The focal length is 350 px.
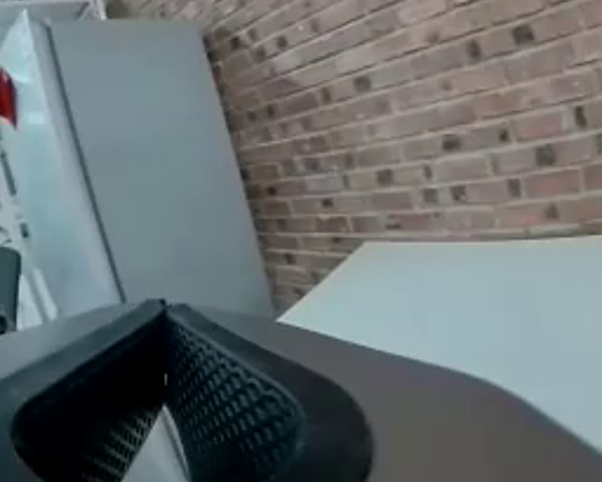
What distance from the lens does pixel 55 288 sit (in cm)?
96.2

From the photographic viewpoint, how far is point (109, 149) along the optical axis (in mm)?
715

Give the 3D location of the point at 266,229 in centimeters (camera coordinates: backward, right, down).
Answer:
(-121.0, -10.9, -3.7)

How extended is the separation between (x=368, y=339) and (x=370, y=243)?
1.277ft

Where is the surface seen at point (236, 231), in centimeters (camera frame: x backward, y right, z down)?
(-109.9, -19.1, -2.5)

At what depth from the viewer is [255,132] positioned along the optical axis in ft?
3.50

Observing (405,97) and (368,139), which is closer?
(405,97)

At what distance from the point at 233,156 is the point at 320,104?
322 millimetres

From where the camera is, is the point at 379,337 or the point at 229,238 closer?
the point at 379,337

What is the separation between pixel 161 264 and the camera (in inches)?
34.33

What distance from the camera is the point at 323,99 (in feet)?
2.95

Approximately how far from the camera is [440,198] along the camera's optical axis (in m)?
0.86

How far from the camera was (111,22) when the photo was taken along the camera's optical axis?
672 mm

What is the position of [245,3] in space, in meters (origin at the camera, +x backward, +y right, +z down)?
(-0.873, -0.120, -0.670)

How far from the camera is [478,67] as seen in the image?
2.257 ft

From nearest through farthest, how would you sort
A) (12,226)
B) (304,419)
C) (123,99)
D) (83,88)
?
(304,419) → (83,88) → (123,99) → (12,226)

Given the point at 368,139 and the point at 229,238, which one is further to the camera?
the point at 229,238

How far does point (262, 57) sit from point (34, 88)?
63.4cm

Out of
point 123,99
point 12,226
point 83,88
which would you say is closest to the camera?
point 83,88

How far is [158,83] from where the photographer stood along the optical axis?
81.5 cm

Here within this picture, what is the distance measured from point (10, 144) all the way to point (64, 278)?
433 mm

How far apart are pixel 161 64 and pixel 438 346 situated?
87.3 centimetres

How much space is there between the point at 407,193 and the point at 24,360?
0.90 meters
